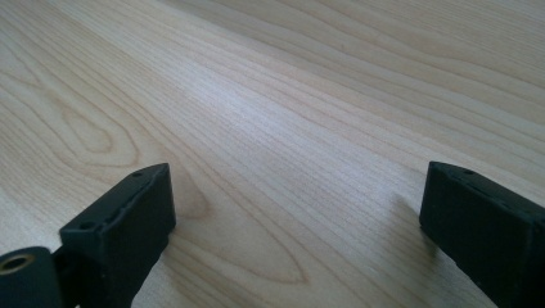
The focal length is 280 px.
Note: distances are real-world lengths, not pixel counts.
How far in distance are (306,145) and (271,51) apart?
0.056 meters

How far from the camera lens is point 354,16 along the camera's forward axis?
15.3 centimetres

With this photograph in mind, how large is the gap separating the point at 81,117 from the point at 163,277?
0.262ft

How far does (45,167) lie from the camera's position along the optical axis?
110 mm

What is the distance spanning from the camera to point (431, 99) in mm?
127

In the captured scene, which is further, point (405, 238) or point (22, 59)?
point (22, 59)

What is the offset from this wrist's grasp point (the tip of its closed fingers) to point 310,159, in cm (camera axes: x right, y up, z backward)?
(0.7, 0.4, 0.0)

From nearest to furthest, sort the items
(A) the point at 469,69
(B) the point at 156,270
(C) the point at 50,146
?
1. (B) the point at 156,270
2. (C) the point at 50,146
3. (A) the point at 469,69

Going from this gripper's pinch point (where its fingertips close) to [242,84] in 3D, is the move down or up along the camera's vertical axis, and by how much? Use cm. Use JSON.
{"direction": "up", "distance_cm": 3.9}

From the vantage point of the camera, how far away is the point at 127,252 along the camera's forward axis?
0.201ft

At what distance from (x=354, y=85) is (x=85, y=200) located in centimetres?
12.2

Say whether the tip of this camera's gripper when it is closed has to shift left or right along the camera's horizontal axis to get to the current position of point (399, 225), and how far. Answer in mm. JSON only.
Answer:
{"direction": "right", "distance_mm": 37}

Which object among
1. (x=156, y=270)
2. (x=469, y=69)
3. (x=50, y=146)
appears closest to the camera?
(x=156, y=270)

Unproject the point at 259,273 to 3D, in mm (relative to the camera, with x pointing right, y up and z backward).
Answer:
(-4, -40, -93)

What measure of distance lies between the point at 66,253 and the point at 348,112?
4.26 inches

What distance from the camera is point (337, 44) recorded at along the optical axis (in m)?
0.143

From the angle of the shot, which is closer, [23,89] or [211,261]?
[211,261]

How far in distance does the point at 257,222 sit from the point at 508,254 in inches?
2.73

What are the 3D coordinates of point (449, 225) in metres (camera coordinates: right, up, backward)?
(0.049, -0.020, -0.076)

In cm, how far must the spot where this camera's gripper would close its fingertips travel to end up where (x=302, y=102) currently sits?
3.3

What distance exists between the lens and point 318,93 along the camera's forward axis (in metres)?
0.128

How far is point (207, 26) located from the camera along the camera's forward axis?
0.489 feet

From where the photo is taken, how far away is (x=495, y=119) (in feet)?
0.399

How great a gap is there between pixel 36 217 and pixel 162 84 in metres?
0.072

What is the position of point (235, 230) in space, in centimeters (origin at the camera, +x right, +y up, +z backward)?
(-1.3, -2.7, -9.9)

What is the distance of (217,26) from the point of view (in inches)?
5.85

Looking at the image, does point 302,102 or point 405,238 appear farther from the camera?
point 302,102
